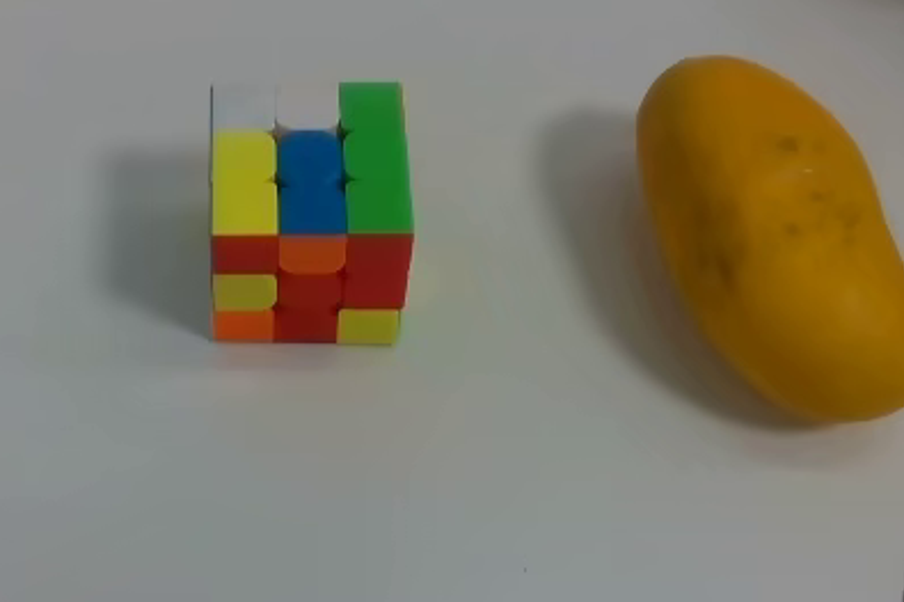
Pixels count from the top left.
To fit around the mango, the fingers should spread 0.051 meters.
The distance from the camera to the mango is 0.318 meters.
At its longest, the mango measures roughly 0.094 meters.
